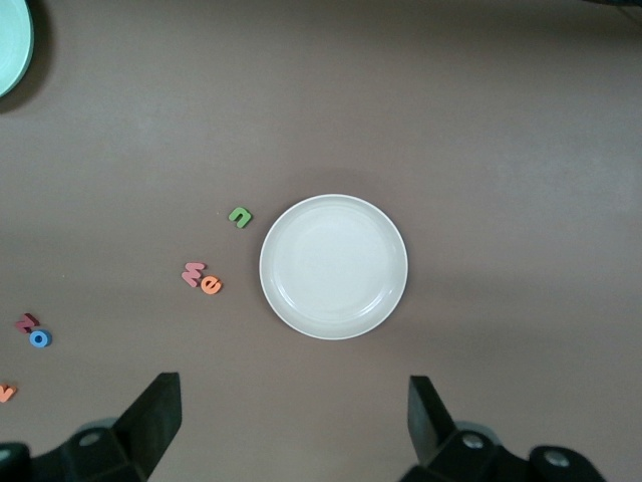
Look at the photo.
range to the spot at <620, 59> - 0.508m
distance camera to the spot at <101, 91> - 0.512m
the spot at <509, 222> observed depth - 0.536m
